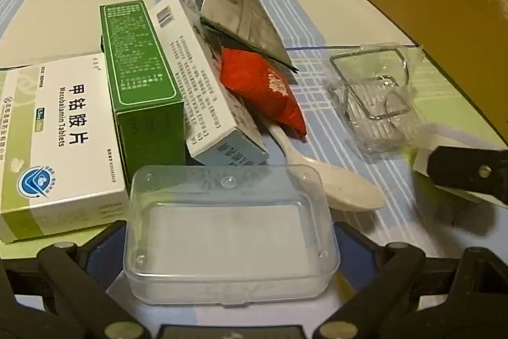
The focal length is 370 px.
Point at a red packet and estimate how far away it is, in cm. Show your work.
Pixel: (264, 88)
Edge pixels: (221, 56), (302, 115)
Size in the image = √((302 - 221)² + (115 - 56)²) = 100 px
Physical size ≈ 5.9 cm
Depth = focal length × physical size / size in the image = 370 × 5.9 / 100 = 21.8 cm
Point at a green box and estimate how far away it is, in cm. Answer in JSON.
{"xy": [141, 79], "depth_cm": 16.4}
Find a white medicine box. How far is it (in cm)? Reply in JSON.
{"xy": [53, 142], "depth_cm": 17.2}
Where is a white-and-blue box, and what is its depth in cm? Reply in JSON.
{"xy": [205, 88], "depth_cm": 18.2}
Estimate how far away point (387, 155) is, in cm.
22.3
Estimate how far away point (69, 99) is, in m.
0.195
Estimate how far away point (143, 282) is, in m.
0.124
